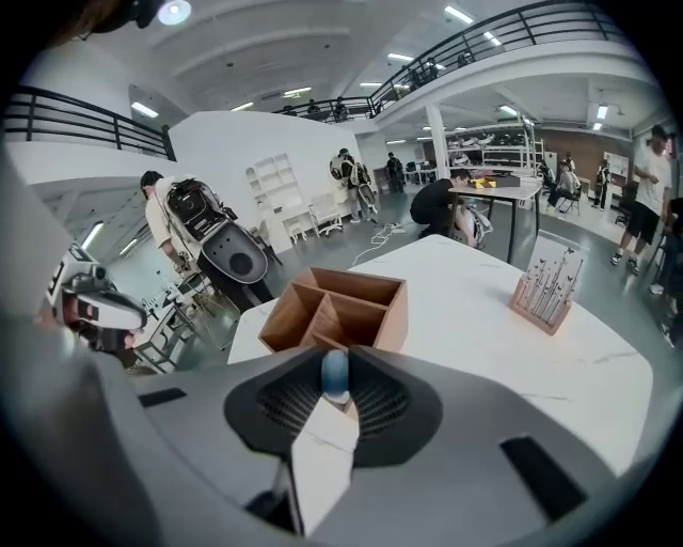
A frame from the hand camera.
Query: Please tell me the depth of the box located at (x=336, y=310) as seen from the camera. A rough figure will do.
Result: About 24 cm
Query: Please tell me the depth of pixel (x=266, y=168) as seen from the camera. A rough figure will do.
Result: About 286 cm
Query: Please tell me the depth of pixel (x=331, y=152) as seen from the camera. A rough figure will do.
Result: About 326 cm
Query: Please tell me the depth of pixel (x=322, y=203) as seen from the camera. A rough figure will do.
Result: About 306 cm
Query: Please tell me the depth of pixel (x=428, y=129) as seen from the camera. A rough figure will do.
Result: About 411 cm
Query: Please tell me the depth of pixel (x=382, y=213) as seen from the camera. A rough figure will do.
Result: About 367 cm
